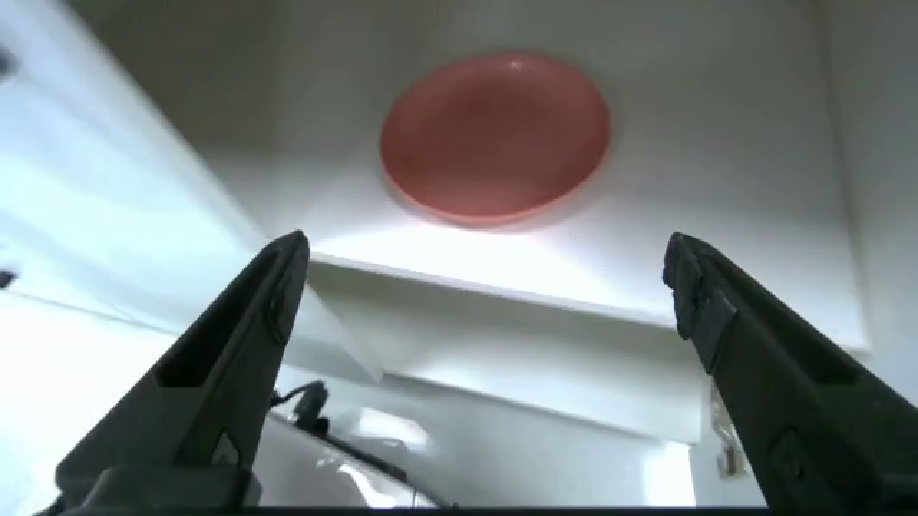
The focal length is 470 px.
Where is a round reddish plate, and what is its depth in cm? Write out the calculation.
Pixel: (495, 141)
Edges: (386, 169), (606, 106)
Size in pixels = sqrt((606 - 386)^2 + (169 - 106)^2) = 229 px
Physical size ≈ 15.1 cm
Distance from the camera = focal length * physical size / size in pixels = 470 * 15.1 / 229 = 31.0 cm
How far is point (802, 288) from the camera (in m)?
0.26
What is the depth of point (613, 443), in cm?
59.0
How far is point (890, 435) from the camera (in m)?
0.07
